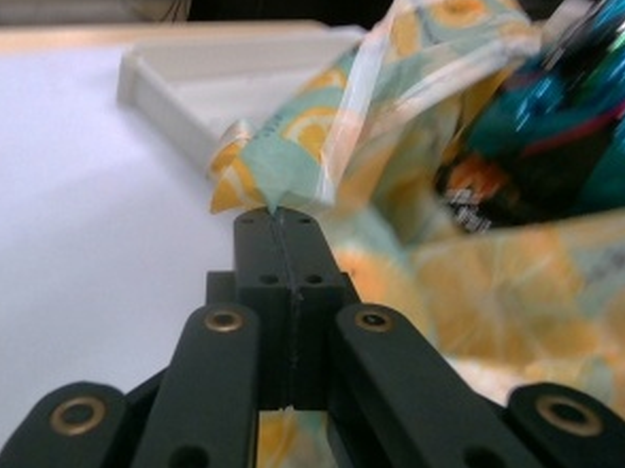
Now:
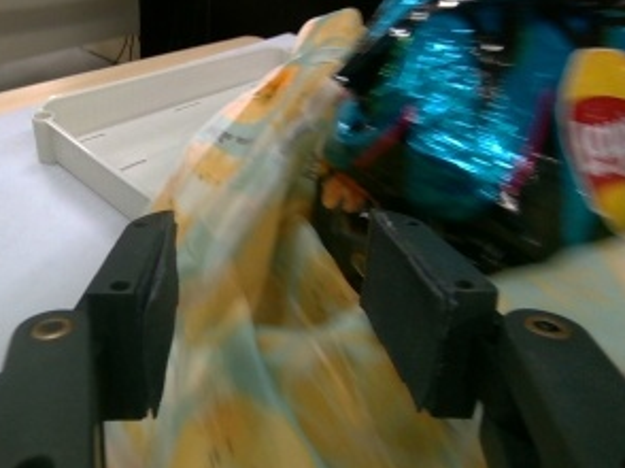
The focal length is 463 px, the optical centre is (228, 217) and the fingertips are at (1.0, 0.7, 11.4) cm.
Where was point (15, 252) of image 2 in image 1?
[95, 183]
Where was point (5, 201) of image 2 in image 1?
[84, 132]
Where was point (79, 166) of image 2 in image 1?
[161, 114]
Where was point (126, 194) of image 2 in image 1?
[206, 147]
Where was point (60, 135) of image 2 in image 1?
[149, 78]
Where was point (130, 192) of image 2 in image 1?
[211, 146]
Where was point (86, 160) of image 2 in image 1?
[172, 108]
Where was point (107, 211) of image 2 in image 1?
[181, 160]
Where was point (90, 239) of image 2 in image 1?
[165, 183]
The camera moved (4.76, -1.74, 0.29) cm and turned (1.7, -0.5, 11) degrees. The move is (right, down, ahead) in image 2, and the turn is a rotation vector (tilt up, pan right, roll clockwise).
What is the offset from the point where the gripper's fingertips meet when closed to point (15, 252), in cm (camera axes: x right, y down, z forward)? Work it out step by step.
Match in image 1: (95, 183)
Lens distortion: small
Without the rotation = (95, 183) rotated by (-1.7, 0.5, -11) degrees = (97, 222)
Shift in x = 97 - 15 = 82 px
Pixels from centre = 97 - 228 = -131 px
Depth = (focal length * move right - pixels from centre * move ahead) / shift = (463 * 4.76 - (-131) * 0.29) / 82 = (2203.88 - (-37.99)) / 82 = 2241.87 / 82 = 27.3 cm
Right of the camera = (x - centre x) * depth / focal length = (15 - 228) * 27.3 / 463 = -12.6 cm
Down from the camera = (y - centre y) * depth / focal length = (252 - 217) * 27.3 / 463 = 2.1 cm
Offset = (right, down, depth) - fingertips = (-12.6, 2.1, 27.3) - (1.0, 0.7, 11.4) = (-13.6, 1.4, 15.9) cm
Between the fingers? no
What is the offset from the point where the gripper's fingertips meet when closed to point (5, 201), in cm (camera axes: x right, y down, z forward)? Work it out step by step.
Match in image 1: (84, 132)
Lens distortion: small
Without the rotation = (84, 132) rotated by (-1.7, 0.5, -11) degrees = (77, 175)
Shift in x = 77 - 5 = 72 px
Pixels from centre = 77 - 228 = -151 px
Depth = (focal length * move right - pixels from centre * move ahead) / shift = (463 * 4.76 - (-151) * 0.29) / 72 = (2203.88 - (-43.79)) / 72 = 2247.67 / 72 = 31.2 cm
Right of the camera = (x - centre x) * depth / focal length = (5 - 228) * 31.2 / 463 = -15.0 cm
Down from the camera = (y - centre y) * depth / focal length = (201 - 217) * 31.2 / 463 = -1.1 cm
Offset = (right, down, depth) - fingertips = (-15.0, -1.1, 31.2) - (1.0, 0.7, 11.4) = (-16.0, -1.8, 19.8) cm
Between the fingers? no
